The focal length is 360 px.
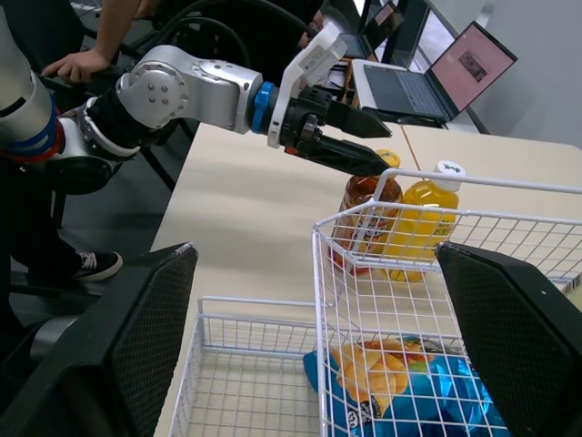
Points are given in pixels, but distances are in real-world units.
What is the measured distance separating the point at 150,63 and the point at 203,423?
0.33m

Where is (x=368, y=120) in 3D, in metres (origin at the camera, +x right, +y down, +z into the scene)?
(0.085, -0.111, 0.385)

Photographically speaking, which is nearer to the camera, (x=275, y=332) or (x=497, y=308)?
(x=497, y=308)

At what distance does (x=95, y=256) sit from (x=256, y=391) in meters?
1.08

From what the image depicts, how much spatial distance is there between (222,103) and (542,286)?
323 mm

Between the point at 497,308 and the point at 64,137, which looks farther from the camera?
the point at 64,137

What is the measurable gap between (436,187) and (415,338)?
15.5 cm

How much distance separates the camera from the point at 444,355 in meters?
0.27

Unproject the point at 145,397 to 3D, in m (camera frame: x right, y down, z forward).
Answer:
(-0.028, 0.034, 0.068)

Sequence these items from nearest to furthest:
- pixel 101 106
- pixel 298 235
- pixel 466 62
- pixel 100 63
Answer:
pixel 101 106 → pixel 298 235 → pixel 100 63 → pixel 466 62

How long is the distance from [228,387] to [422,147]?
1.853ft

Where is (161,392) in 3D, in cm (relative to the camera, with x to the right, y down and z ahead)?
(-2.8, 3.7, 7.6)

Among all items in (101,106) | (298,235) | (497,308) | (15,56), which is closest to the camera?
(497,308)

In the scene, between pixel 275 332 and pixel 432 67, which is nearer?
pixel 275 332

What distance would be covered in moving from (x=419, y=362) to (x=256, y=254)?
0.24 metres

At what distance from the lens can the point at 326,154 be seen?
13.03 inches

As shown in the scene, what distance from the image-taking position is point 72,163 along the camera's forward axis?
0.35 metres

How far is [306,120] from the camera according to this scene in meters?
0.33

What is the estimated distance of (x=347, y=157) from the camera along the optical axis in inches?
12.83

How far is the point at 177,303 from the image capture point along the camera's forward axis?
87mm

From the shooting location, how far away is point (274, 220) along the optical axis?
0.50m

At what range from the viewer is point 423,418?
0.24m

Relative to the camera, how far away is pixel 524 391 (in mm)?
68
